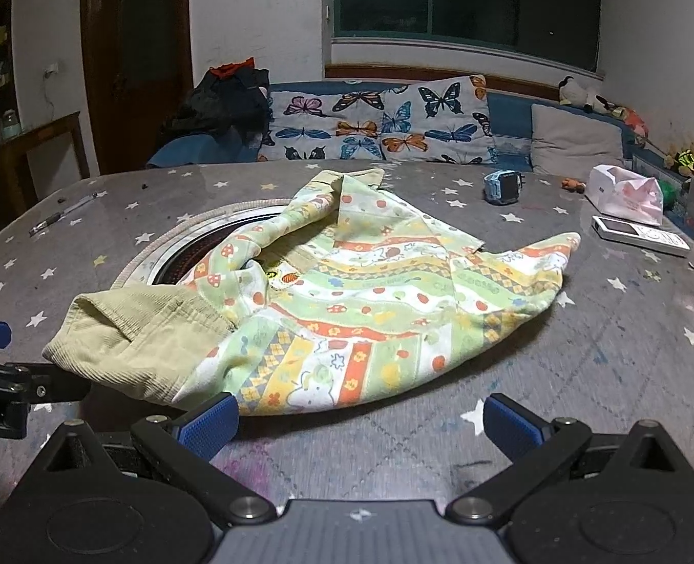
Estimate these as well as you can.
The spot at (x=617, y=139) sits 5.5 ft from the camera.
Measured from the camera, the spot at (x=68, y=183) is 7.5 ft away.
The extra depth of the spot at (x=274, y=422) over the spot at (x=530, y=414) is 0.3 ft.
Of the spot at (x=408, y=152) and the spot at (x=318, y=429), the one in front from the camera's view is the spot at (x=318, y=429).
